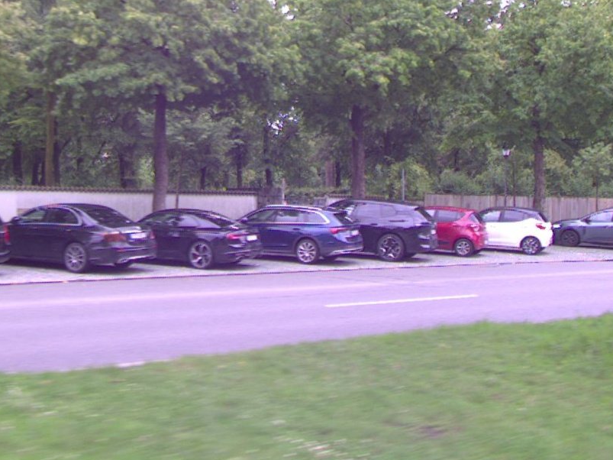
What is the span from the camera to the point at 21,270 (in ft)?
51.9

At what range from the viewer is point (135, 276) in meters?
15.3

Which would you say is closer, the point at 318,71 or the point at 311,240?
the point at 311,240

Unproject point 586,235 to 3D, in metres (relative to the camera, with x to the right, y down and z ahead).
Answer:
(10.67, 0.19, 30.12)

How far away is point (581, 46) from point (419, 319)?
22.0m

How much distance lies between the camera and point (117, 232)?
53.5 feet

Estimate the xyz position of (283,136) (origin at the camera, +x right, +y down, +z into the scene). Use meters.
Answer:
(-2.00, -7.43, 61.73)

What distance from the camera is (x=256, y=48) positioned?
20097mm

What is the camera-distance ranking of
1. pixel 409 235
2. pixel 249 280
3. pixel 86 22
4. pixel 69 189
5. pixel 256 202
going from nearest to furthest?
pixel 249 280
pixel 86 22
pixel 409 235
pixel 69 189
pixel 256 202

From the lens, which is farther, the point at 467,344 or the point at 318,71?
the point at 318,71

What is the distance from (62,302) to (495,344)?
6790 mm

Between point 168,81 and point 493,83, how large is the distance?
17617 mm

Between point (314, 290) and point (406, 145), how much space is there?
107 feet

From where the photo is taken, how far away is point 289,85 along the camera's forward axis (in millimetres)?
25284

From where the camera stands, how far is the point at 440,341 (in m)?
7.06

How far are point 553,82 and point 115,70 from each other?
18.5 m

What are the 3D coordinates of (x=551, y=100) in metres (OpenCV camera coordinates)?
(9.80, -5.02, 31.17)

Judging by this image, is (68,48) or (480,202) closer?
(68,48)

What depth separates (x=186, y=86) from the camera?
1888 cm

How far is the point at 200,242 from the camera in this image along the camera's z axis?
18054 mm

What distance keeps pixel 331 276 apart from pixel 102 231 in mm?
5023

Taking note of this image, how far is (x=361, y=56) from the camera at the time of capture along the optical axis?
72.2 ft

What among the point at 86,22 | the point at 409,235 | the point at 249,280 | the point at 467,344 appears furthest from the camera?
the point at 409,235
